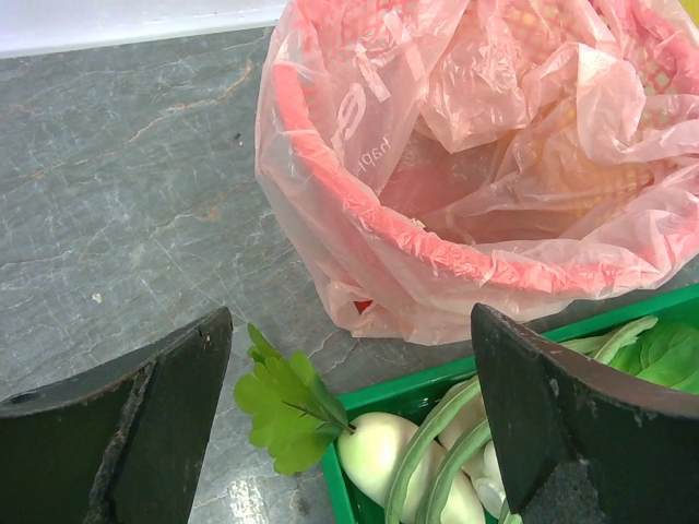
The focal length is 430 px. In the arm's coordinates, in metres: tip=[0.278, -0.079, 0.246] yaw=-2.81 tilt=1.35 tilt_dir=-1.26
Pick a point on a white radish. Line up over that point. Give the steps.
White radish: at (369, 450)
Going straight down, the gripper lands at: (336, 400)
Offset right in the picture ≈ 0.022 m
Offset up in the picture ≈ -0.031 m
Picture right, in the arm's axes = (cos(yaw), sin(yaw)) = (cos(-2.81), sin(-2.81)) = (-0.946, -0.326)
Picture up, in the arm's axes = (-sin(yaw), cos(yaw)) = (0.326, -0.946)
Move = offset right × picture right + offset up × picture up = 0.022 × (-0.946, -0.326) + (-0.031) × (0.326, -0.946) = (-0.031, 0.022) m
New position = tip + move = (0.278, -0.079) + (-0.031, 0.022) = (0.247, -0.057) m
Distance to move = √((-0.031)² + 0.022²) = 0.038 m
Lined up before moving (within 0.02 m)? 0.038 ≥ 0.02, so no
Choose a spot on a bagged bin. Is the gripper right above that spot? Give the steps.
Bagged bin: at (462, 153)
Going straight down, the gripper lands at: (336, 400)
Offset right in the picture ≈ 0.099 m
Offset up in the picture ≈ 0.187 m
Picture right, in the arm's axes = (cos(yaw), sin(yaw)) = (cos(-2.81), sin(-2.81)) = (-0.946, -0.326)
Picture up, in the arm's axes = (-sin(yaw), cos(yaw)) = (0.326, -0.946)
Move = offset right × picture right + offset up × picture up = 0.099 × (-0.946, -0.326) + 0.187 × (0.326, -0.946) = (-0.033, -0.209) m
New position = tip + move = (0.278, -0.079) + (-0.033, -0.209) = (0.245, -0.288) m
Distance to move = √((-0.033)² + (-0.209)²) = 0.212 m
Lined up (within 0.02 m)? 0.212 ≥ 0.02, so no
